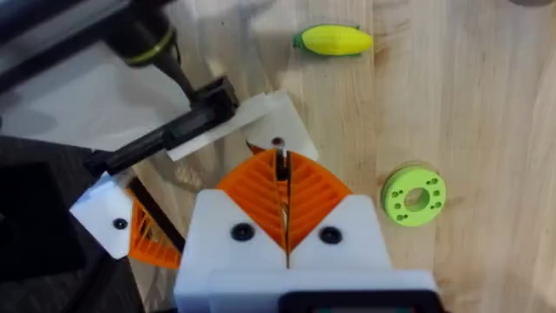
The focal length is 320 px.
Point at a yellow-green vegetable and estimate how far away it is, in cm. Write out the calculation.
Location: (327, 39)
Opposite edges: (293, 39), (372, 39)
Span in the image = 372 - 293 = 79 px
Actual span ~ 9.0 cm
Depth = focal length * actual span / span in the image = 320 * 9.0 / 79 = 36.5 cm
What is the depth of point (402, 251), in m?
0.491
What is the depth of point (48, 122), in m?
0.129
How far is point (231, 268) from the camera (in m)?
0.120
